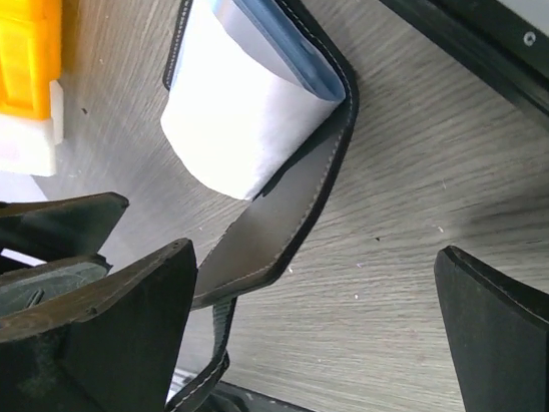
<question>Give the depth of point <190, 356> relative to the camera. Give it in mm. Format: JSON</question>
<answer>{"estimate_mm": 571}</answer>
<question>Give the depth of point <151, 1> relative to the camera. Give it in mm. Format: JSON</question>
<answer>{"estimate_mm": 220}</answer>
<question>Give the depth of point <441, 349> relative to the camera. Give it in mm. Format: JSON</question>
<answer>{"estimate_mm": 188}</answer>
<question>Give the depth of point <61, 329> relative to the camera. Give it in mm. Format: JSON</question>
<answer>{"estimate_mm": 78}</answer>
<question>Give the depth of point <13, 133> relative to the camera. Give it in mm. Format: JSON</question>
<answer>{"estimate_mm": 391}</answer>
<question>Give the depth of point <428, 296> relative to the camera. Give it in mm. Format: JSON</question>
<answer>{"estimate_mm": 177}</answer>
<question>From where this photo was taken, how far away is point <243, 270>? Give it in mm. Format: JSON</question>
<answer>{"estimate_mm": 134}</answer>
